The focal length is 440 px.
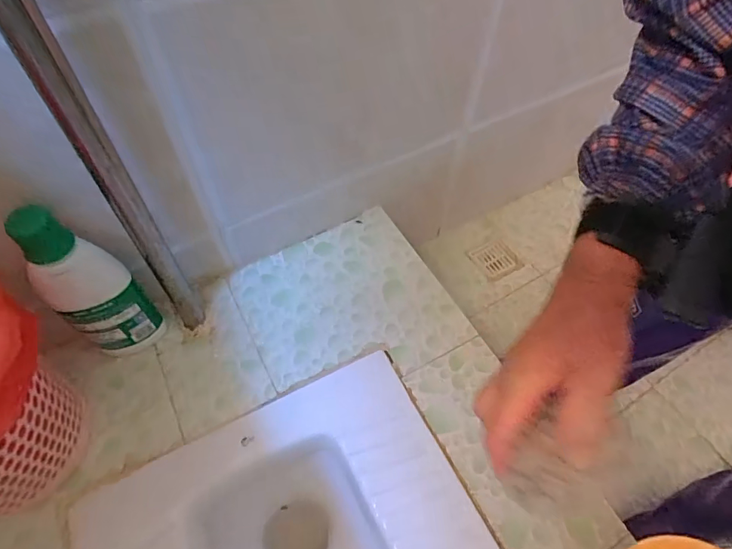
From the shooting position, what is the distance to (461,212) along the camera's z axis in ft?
3.060

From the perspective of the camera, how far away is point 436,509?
51.7 centimetres

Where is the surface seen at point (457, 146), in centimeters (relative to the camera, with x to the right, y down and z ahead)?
(15.9, -22.1, 75.3)

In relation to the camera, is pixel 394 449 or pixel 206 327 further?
pixel 206 327

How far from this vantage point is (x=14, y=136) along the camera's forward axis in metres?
0.415

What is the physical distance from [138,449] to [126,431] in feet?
0.100

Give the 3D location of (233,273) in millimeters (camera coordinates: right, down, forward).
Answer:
(-204, -1, 683)

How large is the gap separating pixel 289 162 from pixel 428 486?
45.8 centimetres

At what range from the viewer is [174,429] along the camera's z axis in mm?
562

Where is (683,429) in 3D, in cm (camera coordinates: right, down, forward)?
(55.9, 27.3, 74.1)

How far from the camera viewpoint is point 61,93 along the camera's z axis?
37.1 centimetres

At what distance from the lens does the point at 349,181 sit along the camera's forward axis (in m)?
0.677

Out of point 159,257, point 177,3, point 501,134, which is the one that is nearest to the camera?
point 177,3

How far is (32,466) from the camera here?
451 mm

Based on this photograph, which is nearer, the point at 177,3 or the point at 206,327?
the point at 177,3

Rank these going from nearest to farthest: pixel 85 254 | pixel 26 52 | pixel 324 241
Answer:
pixel 26 52, pixel 85 254, pixel 324 241

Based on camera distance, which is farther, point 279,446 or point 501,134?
point 501,134

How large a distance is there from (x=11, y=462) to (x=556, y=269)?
3.031 feet

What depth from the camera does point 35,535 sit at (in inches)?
19.52

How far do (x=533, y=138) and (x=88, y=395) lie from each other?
89.0 centimetres

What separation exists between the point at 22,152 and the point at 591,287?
509 millimetres

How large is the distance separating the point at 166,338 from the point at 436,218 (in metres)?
0.532

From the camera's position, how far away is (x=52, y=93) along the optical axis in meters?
0.369
